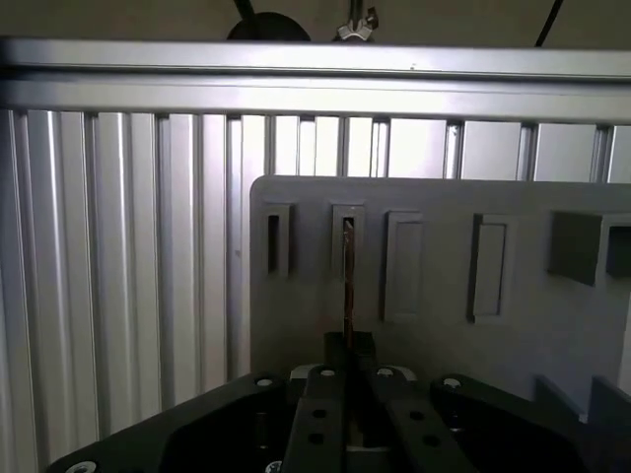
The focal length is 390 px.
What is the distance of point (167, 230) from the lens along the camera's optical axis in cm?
22.0

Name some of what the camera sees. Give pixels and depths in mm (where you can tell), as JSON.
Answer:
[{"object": "ram", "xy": [347, 277]}, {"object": "slotted holder", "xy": [337, 211], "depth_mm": 195}]

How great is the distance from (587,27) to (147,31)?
1166 mm

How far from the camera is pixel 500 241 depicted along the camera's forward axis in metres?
0.198

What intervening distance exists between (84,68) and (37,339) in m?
0.159

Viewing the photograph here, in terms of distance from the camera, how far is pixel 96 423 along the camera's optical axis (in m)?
0.235

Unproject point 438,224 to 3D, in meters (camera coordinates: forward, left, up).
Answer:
(0.205, -0.064, 0.009)

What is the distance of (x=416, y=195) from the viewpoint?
0.667ft

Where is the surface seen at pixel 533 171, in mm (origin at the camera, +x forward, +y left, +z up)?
(207, -117, 37)

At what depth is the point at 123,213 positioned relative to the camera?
219 millimetres

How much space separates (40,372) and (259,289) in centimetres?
14.7

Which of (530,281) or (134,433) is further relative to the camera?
(530,281)

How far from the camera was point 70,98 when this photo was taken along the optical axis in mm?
211

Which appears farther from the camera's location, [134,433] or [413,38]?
[413,38]

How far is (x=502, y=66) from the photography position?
20.1cm

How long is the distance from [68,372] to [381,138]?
22.9 centimetres

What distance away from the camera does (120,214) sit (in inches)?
8.61

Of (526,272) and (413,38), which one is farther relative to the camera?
(413,38)
